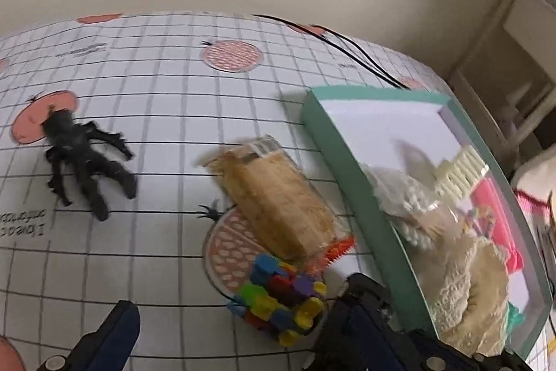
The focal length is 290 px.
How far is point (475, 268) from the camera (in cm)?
15.3
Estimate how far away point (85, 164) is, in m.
0.157
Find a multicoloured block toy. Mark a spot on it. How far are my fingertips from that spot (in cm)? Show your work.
Where the fingertips would meet: pixel (242, 301), depth ≈ 13.1 cm
Multicoloured block toy: pixel (281, 300), depth ≈ 13.2 cm
Ahead = object depth - fingertip depth = 13.2 - 13.1 = 0.1 cm
Right of the fingertips ≈ 1.9 cm
Down from the fingertips ≈ 0.0 cm
Total distance = √(ahead² + right² + down²) = √(0.1² + 1.9² + 0.0²) = 1.9 cm
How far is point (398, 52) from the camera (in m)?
0.358
